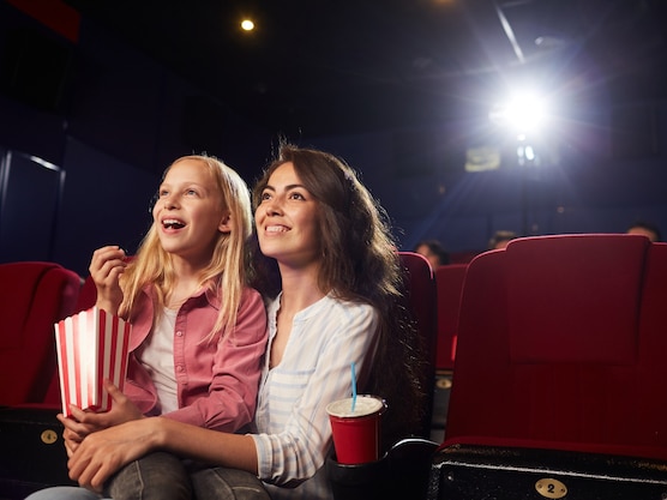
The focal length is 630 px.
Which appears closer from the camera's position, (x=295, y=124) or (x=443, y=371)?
(x=443, y=371)

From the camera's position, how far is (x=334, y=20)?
4.58 metres

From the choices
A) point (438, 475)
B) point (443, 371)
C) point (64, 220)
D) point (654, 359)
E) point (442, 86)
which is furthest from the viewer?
point (442, 86)

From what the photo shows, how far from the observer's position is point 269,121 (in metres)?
6.55

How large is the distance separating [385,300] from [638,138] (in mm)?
5642

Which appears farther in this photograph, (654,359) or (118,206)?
(118,206)

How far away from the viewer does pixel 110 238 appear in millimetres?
4514

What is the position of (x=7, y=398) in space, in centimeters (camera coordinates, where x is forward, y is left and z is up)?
(165, 84, -38)

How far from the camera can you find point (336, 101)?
20.0 ft

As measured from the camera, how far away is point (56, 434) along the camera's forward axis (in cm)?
117

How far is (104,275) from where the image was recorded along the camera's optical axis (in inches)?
46.6

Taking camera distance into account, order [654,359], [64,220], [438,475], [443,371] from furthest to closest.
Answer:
[64,220], [443,371], [654,359], [438,475]

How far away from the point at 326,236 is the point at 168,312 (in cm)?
35

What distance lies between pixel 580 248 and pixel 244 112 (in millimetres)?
5421

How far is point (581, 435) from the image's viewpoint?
1157mm

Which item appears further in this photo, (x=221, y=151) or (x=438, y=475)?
(x=221, y=151)

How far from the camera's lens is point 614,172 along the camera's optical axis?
608 centimetres

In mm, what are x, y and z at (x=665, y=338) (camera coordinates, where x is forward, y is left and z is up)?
(1126, -589, -158)

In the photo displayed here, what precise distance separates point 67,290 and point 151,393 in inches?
28.8

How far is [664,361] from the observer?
1.11 meters

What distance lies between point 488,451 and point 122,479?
1.70ft

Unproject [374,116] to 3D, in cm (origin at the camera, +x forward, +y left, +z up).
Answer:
(651, -42, 137)

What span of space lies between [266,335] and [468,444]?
440 millimetres
